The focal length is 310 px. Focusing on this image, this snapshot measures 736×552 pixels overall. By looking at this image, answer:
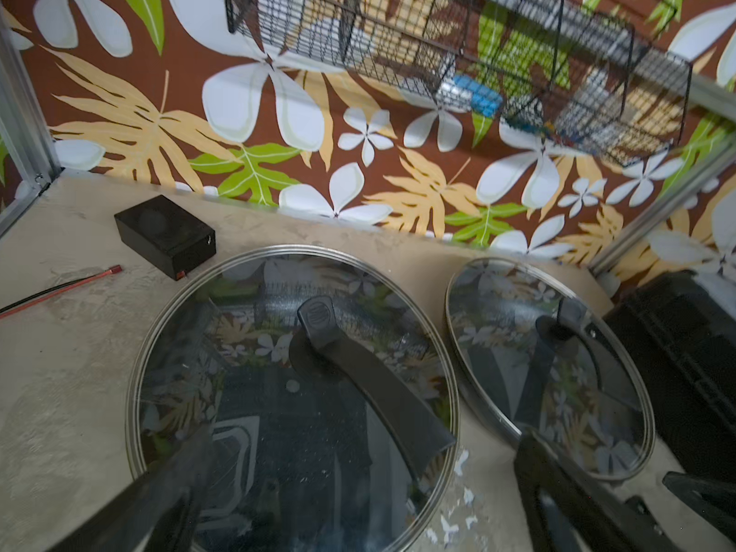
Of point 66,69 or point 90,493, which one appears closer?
point 90,493

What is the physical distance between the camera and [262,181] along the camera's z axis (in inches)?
22.31

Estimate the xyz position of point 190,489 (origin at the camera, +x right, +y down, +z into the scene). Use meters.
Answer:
(-0.048, 0.053, 0.084)

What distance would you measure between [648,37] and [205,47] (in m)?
0.653

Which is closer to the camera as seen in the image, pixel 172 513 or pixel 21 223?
pixel 172 513

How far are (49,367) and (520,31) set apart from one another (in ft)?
2.272

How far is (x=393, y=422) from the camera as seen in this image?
0.207 meters

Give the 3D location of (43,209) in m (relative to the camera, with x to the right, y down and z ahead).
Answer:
(-0.445, -0.085, 0.421)

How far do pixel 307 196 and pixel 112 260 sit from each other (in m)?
0.319

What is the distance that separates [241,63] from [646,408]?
0.712 m

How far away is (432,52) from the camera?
440 mm

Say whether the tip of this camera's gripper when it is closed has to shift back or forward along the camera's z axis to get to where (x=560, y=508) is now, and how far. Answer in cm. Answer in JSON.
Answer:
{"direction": "back", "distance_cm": 1.8}

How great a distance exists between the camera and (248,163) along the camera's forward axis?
0.541 meters

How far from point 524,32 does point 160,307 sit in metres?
0.608

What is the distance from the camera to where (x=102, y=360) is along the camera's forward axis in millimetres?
331

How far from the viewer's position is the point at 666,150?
629 millimetres

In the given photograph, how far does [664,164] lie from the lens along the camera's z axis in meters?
0.653

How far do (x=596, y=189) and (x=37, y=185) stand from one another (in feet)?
3.376

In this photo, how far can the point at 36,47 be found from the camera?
395 mm

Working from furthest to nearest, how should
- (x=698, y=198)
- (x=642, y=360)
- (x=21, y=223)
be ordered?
(x=698, y=198)
(x=642, y=360)
(x=21, y=223)

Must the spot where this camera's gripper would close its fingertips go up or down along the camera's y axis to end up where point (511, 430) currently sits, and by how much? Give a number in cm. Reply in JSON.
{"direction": "down", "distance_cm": 10.6}

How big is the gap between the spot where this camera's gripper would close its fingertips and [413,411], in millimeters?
129

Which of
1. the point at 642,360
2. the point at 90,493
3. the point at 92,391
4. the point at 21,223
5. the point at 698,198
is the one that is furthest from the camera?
the point at 698,198

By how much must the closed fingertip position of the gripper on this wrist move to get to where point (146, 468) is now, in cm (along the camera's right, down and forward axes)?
(-15.5, 7.7, 12.3)

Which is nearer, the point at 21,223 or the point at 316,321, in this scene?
the point at 316,321

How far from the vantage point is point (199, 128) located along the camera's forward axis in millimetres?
490

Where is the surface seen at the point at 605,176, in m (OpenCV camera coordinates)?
(0.504, -0.198, 0.655)
